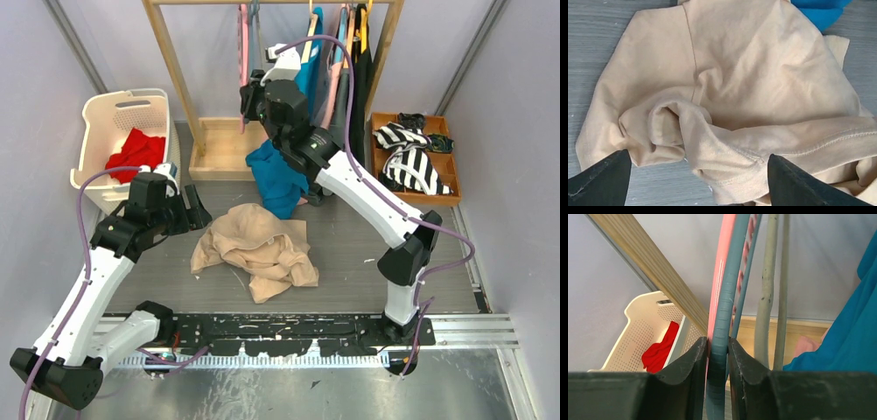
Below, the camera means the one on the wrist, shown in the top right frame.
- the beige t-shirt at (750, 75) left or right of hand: Right.
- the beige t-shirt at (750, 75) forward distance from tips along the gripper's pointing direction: 144 mm.
